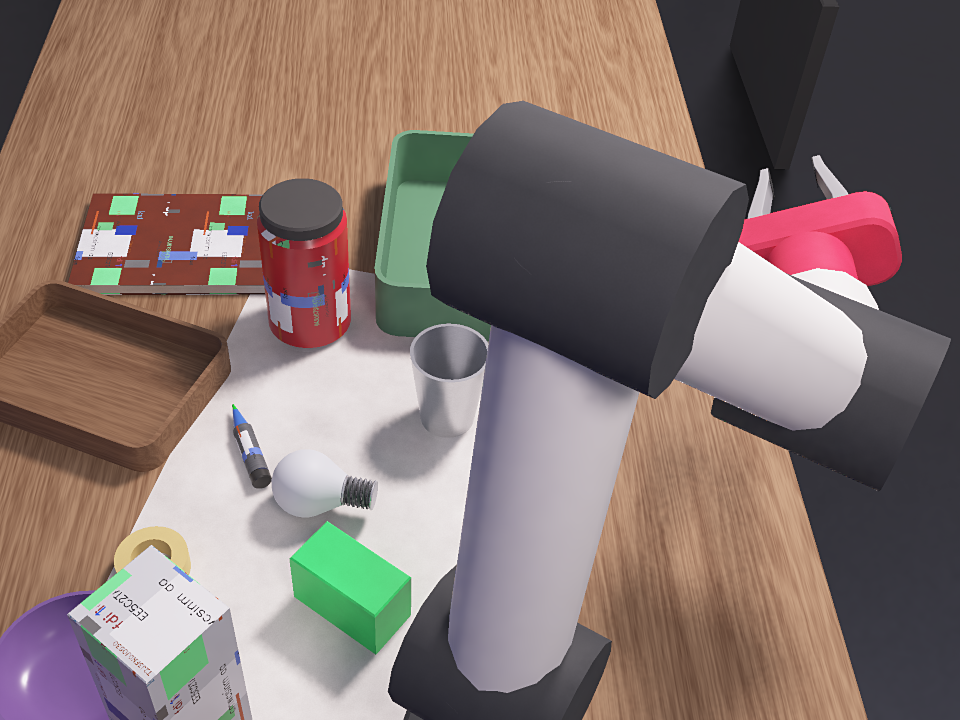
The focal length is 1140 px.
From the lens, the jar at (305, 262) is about 100.8 cm away.
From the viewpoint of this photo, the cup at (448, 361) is 103.0 cm away.
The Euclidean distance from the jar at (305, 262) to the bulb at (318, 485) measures 20.7 cm.
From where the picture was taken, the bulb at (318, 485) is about 92.5 cm away.
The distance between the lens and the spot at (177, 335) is 107.5 cm.
